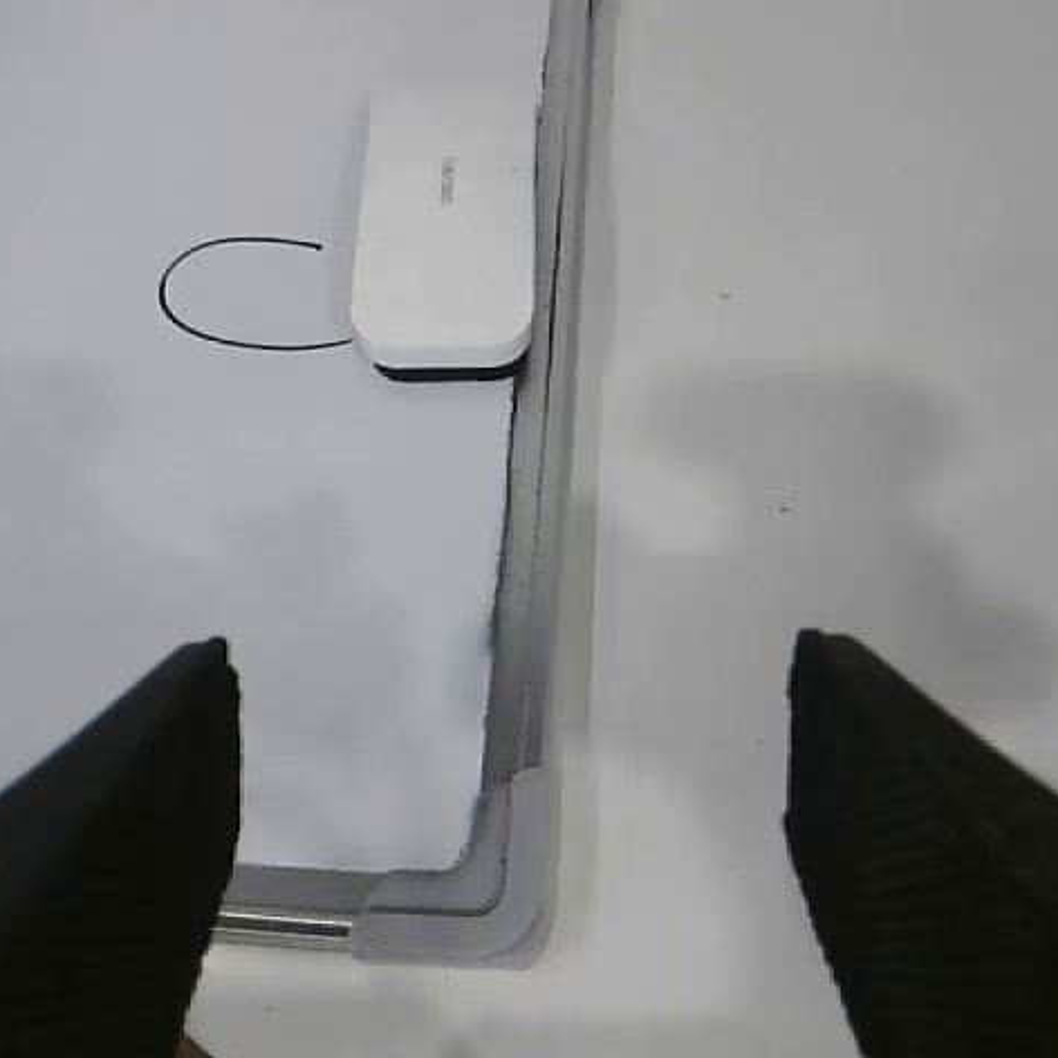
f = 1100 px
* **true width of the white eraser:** 0.060 m.
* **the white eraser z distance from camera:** 0.382 m.
